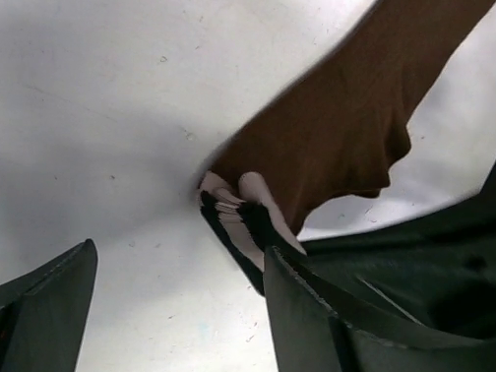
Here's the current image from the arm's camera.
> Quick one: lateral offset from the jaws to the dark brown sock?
Right 7.6 cm.
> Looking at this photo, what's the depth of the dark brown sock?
Approx. 20.5 cm.
